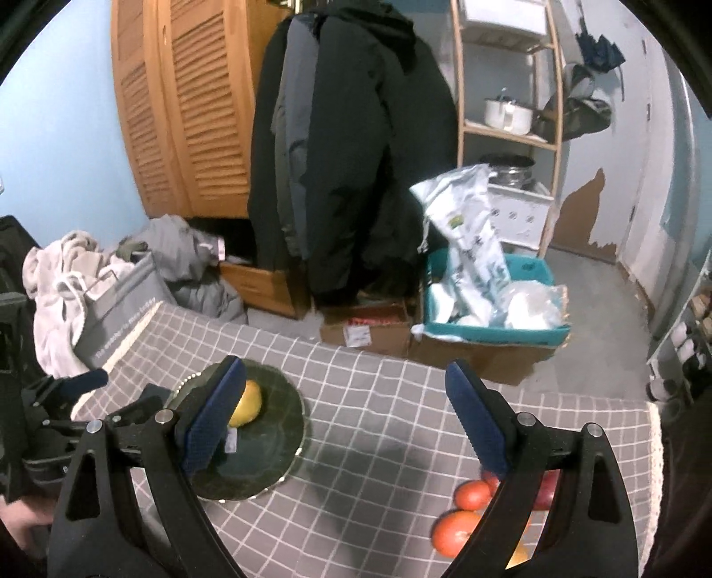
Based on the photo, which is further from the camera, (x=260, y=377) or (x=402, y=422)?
(x=260, y=377)

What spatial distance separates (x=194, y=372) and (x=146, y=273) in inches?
11.94

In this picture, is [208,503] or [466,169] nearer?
[208,503]

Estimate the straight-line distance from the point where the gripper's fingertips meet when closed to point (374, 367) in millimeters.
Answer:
313

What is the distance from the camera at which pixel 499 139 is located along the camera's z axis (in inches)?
29.87

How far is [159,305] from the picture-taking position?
0.577 meters

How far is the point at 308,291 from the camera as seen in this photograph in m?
1.027

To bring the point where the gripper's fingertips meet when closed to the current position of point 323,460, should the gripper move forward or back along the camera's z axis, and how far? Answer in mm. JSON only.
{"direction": "forward", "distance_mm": 187}

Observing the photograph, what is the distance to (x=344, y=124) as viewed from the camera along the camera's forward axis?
1.578 ft

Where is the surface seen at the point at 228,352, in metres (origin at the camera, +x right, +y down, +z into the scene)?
(-0.225, 0.125, 0.487)

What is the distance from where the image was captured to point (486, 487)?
241 mm

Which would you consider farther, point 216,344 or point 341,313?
point 341,313

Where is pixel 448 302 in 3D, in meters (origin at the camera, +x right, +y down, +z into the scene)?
(0.243, 0.034, 0.609)

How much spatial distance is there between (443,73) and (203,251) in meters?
1.059

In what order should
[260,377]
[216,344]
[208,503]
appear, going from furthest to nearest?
[216,344] → [260,377] → [208,503]

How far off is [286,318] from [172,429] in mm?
1014

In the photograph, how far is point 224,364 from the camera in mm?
97

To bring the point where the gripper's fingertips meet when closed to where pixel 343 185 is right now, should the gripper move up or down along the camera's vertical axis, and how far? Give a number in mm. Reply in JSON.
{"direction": "up", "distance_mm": 241}

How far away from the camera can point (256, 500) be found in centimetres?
27.8

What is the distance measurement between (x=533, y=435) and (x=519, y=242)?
78.0cm

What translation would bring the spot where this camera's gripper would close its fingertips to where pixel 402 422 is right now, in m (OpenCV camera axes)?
(0.080, 0.155, 0.222)

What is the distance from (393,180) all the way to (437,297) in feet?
0.946

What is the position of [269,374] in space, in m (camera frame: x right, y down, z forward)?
(-0.119, 0.137, 0.408)

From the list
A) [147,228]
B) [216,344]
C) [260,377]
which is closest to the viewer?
[260,377]

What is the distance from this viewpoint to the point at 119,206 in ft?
2.857

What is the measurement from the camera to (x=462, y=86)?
518 millimetres

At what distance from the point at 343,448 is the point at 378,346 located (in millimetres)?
487
